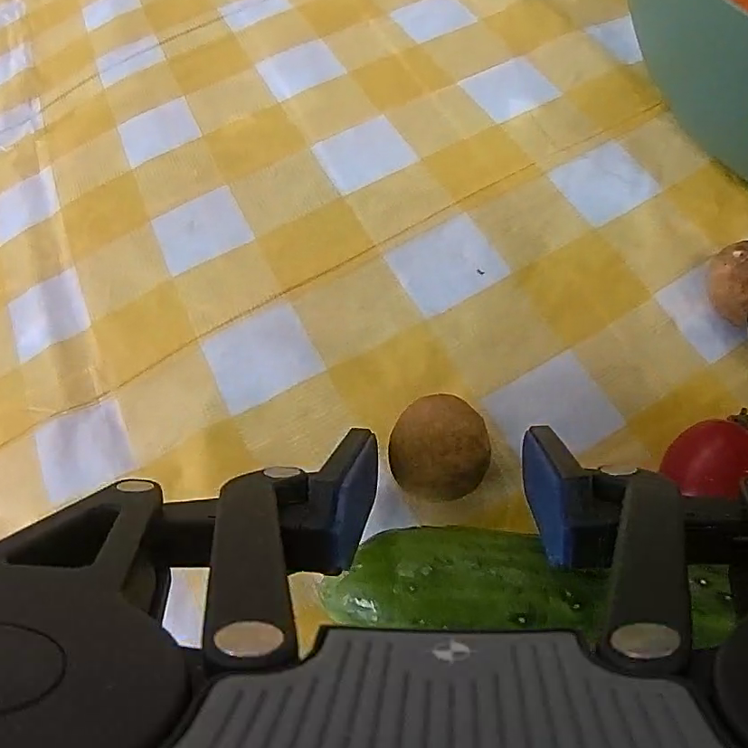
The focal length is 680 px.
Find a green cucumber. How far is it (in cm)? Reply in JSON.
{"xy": [413, 579], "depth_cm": 12.5}
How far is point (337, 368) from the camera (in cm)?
18.6
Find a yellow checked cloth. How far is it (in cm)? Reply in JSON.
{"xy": [323, 142], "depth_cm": 23.3}
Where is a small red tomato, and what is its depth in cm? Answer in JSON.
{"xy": [710, 460], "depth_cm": 14.9}
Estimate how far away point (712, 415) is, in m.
0.176
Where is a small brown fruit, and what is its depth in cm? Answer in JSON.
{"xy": [439, 448], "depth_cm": 15.4}
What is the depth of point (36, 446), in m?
0.173
